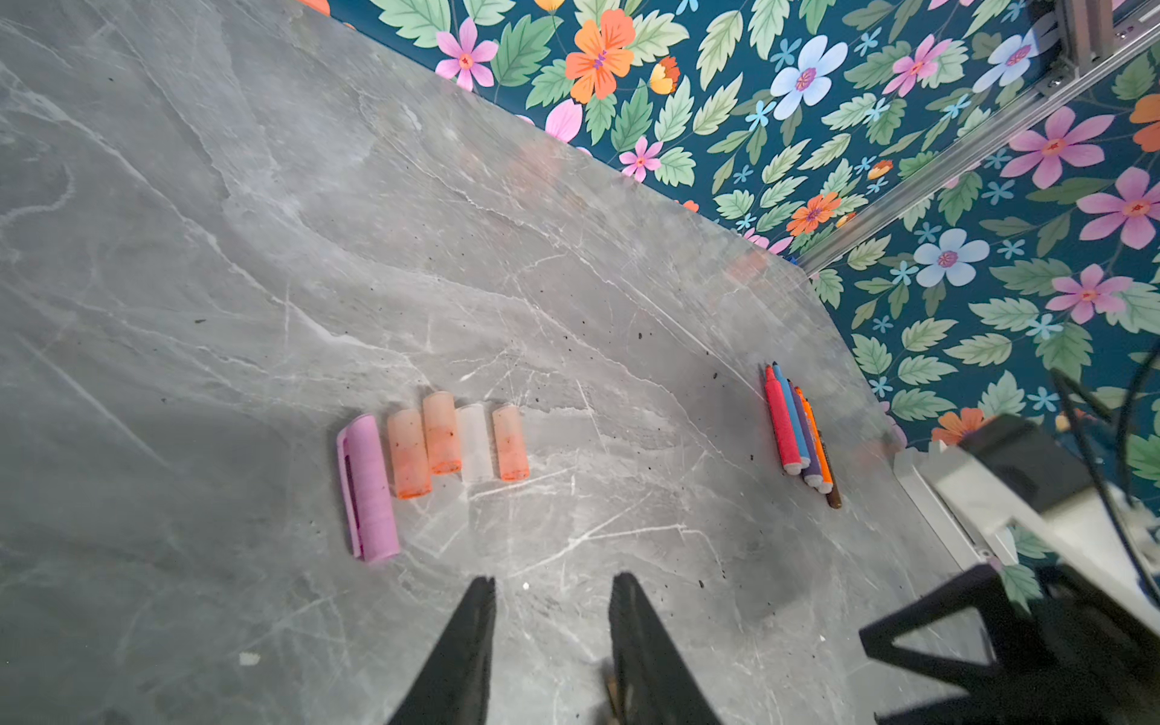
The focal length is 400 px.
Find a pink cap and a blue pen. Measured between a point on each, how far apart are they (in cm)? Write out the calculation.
Pink cap: pixel (360, 446), depth ≈ 17.4 cm
Blue pen: pixel (803, 451), depth ≈ 39.4 cm
Difference in the image plane ≈ 32.8 cm
Depth difference = 39.4 - 17.4 = 22.0 cm
Total distance = √(difference in the image plane² + depth difference²) = √(32.8² + 22.0²) = 39.5 cm
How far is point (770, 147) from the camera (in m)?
0.568
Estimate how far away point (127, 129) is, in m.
0.192
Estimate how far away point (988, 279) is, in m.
0.613
